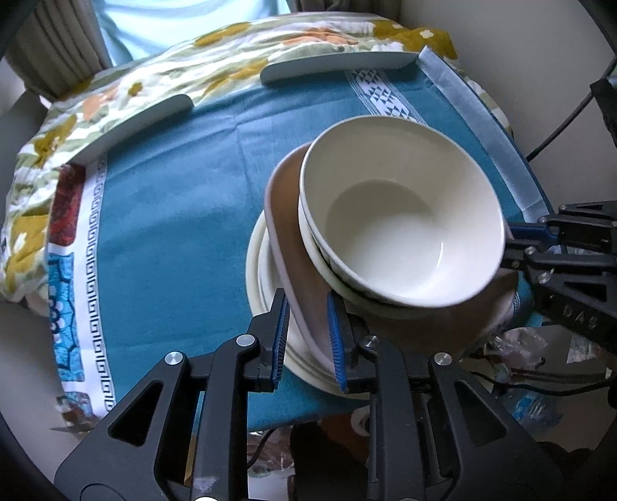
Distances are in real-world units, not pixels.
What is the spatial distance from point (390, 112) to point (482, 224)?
0.23m

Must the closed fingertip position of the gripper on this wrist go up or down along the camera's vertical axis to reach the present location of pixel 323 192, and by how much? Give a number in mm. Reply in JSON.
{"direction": "up", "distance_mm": 60}

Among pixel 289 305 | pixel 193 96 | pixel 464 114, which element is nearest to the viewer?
pixel 289 305

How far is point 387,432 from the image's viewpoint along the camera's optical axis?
0.04m

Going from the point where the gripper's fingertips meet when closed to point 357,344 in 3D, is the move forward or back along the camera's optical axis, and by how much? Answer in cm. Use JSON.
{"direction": "back", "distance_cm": 5.3}

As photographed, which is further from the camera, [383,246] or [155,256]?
[155,256]

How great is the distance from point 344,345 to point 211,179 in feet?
0.74

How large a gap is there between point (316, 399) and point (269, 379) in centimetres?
13.4

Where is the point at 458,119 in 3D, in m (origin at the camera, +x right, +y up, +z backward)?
(0.218, 0.170, -0.265)

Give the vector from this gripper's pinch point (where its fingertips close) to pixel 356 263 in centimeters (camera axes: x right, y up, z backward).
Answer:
(2.8, 1.9, -0.4)

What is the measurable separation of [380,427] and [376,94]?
1.172ft

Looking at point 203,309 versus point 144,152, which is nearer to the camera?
point 203,309

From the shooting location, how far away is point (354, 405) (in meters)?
0.16

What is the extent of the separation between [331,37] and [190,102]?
0.72 metres

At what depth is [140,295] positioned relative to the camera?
0.644 ft

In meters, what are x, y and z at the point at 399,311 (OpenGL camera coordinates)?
(0.043, -0.036, -0.104)

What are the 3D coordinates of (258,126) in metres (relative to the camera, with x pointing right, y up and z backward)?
(-0.061, 0.134, -0.266)

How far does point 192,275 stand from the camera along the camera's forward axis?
0.20m

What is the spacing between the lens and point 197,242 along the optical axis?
0.707 ft

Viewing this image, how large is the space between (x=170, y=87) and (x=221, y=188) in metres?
0.69

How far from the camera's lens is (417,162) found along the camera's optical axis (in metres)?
0.14

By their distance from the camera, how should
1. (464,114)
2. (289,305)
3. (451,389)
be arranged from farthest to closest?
(464,114)
(289,305)
(451,389)

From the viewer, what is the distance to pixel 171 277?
0.668ft

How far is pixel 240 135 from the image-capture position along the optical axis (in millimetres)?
261

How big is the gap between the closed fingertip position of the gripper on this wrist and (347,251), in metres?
0.04

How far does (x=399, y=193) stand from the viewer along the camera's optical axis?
0.483ft

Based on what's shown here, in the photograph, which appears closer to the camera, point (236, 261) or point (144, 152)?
point (236, 261)
